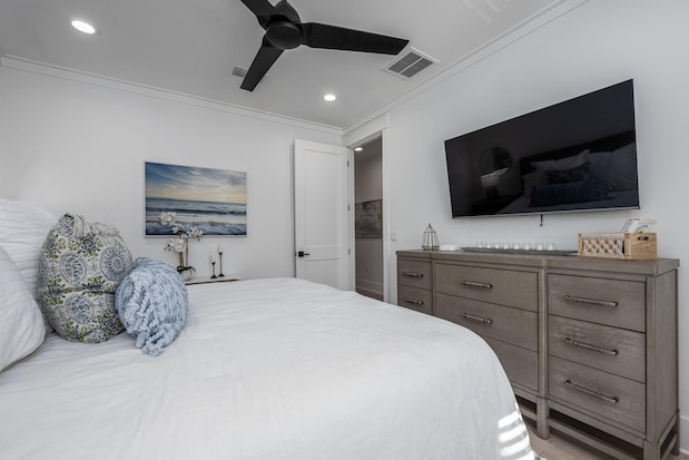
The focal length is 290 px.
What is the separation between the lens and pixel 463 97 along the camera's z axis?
2.66 metres

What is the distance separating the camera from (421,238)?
3.06 metres

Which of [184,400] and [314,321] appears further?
[314,321]

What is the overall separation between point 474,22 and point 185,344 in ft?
8.82

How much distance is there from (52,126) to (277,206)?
2215mm

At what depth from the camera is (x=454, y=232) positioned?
2.73 meters

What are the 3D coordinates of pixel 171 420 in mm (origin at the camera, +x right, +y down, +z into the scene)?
(-358, 395, 605)

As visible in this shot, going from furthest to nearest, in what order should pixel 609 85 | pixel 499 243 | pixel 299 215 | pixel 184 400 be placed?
pixel 299 215
pixel 499 243
pixel 609 85
pixel 184 400

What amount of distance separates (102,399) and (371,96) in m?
3.35

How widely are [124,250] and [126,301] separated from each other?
0.92 feet

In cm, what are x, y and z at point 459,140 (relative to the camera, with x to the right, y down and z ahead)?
(100, -77, 256)

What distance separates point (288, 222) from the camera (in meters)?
3.90

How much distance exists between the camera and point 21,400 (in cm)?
66

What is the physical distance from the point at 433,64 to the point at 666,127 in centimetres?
171

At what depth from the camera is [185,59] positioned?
256 cm

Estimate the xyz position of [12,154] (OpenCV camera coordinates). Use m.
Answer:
(-2.87, -0.65, 2.53)

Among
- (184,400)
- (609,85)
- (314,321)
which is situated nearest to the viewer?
(184,400)

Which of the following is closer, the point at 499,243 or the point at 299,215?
the point at 499,243

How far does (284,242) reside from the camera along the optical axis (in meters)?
3.85

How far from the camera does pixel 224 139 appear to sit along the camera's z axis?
3468 mm

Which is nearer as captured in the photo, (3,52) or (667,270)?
(667,270)

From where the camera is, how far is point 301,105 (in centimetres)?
351

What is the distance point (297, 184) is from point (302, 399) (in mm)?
3297
